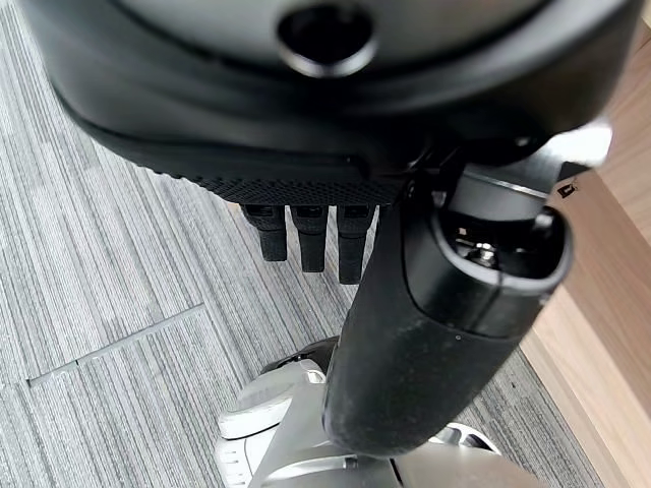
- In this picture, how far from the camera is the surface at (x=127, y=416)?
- 43.4 centimetres
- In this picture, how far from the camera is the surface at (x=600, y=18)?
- 3.8 centimetres
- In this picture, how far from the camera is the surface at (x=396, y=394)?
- 8.1 centimetres
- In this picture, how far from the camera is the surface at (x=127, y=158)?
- 6.2 centimetres
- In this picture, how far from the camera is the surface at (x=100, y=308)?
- 46.1 centimetres
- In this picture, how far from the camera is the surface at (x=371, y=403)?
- 8.7 centimetres
